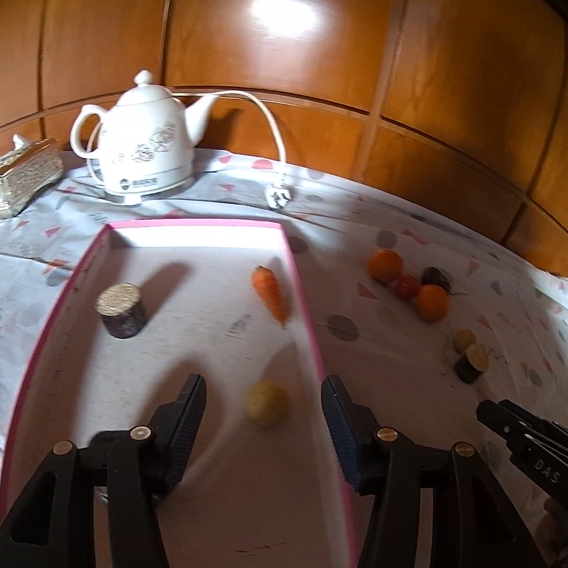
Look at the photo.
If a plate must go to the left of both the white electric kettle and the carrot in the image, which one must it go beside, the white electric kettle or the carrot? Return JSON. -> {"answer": "the white electric kettle"}
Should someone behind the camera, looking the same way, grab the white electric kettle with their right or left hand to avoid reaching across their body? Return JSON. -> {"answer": "left"}
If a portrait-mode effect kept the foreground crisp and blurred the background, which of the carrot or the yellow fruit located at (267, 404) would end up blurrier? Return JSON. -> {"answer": "the carrot"}
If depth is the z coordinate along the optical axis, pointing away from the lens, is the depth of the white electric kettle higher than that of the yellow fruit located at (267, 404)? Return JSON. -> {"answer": "yes"}
